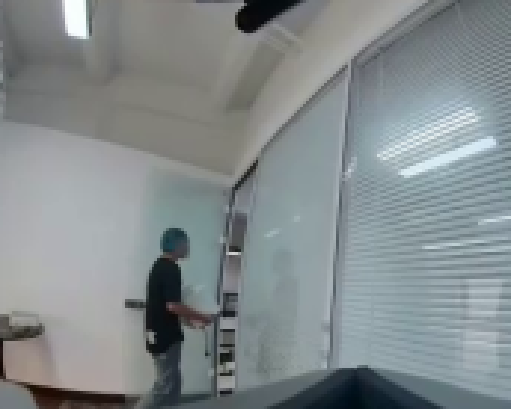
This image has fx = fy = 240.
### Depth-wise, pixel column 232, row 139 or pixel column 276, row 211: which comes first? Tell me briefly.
Pixel column 276, row 211 is nearer.

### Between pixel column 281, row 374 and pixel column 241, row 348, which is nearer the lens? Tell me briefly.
pixel column 281, row 374

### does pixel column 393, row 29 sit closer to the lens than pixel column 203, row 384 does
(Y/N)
Y.

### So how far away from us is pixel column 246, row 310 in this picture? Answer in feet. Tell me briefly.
The depth is 4.7 ft.

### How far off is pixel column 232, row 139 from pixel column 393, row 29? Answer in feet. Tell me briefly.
Straight line: 7.4 ft.

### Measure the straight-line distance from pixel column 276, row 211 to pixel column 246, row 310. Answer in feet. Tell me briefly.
approx 2.1 ft

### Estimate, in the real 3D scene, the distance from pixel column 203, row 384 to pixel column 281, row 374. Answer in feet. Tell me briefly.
I get 5.4 ft.

